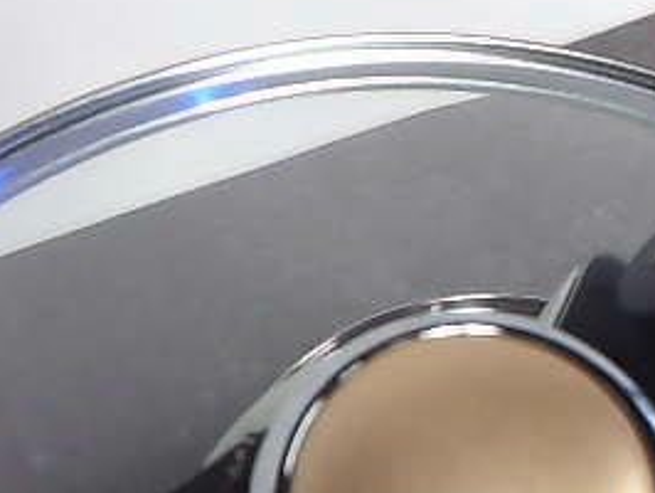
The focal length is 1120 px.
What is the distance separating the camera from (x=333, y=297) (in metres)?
0.21

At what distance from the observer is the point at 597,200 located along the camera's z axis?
19.6 cm

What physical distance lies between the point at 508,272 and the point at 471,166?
0.069 feet

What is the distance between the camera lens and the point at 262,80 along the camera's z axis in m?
0.20

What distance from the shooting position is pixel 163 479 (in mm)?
212

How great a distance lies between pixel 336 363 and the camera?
11.4cm

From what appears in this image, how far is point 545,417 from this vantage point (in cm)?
10.9

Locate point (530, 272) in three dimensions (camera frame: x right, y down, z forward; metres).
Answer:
(0.037, 0.005, 0.199)

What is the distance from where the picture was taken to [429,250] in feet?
0.68

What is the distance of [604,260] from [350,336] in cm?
4.7

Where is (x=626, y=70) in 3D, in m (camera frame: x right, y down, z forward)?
(0.053, -0.032, 0.195)

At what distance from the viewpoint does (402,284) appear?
20.9 cm

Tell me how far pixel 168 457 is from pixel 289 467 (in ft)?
0.35

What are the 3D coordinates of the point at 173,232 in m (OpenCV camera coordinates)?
(-0.029, -0.003, 0.216)

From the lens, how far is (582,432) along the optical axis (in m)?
0.11
